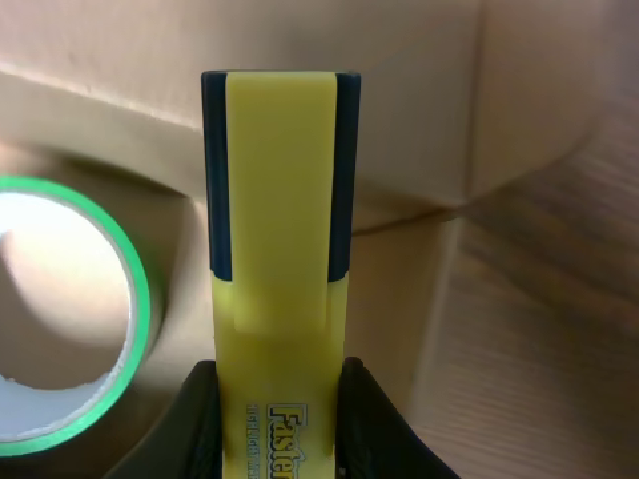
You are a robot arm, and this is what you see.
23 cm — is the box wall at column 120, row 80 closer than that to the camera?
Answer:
Yes
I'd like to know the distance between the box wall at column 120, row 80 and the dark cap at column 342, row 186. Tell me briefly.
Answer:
About 6.5 cm.
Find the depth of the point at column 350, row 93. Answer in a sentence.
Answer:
It's roughly 6.7 cm from the lens.
